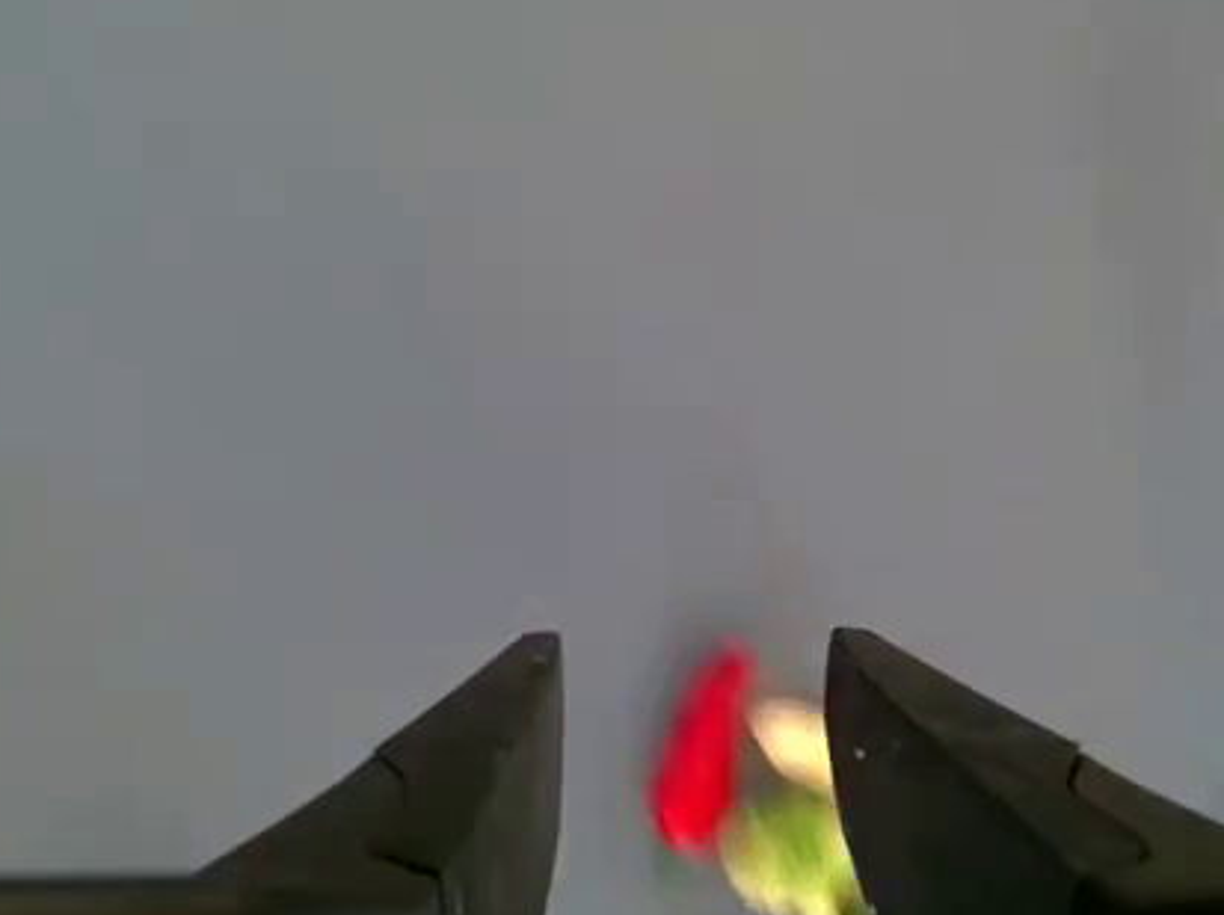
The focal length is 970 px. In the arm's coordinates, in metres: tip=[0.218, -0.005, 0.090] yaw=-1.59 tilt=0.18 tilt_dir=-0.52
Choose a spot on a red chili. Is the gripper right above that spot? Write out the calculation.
Red chili: at (692, 798)
Spot straight below the gripper: (625, 510)
Gap right in the image ≈ 0.014 m
Gap up in the image ≈ -0.062 m
Image right, in the arm's axes = (cos(yaw), sin(yaw)) = (cos(-1.59), sin(-1.59)) = (-0.019, -1.000)
Image up, in the arm's axes = (-sin(yaw), cos(yaw)) = (1.000, -0.019)
Move = gap right * image right + gap up * image up = 0.014 * (-0.019, -1.000) + (-0.062) * (1.000, -0.019) = (-0.062, -0.013) m
New position = tip + move = (0.218, -0.005) + (-0.062, -0.013) = (0.156, -0.018) m
Length of the move = sqrt((-0.062)^2 + (-0.013)^2) = 0.063 m
Lined up (within 0.02 m)? 0.063 >= 0.02, so no
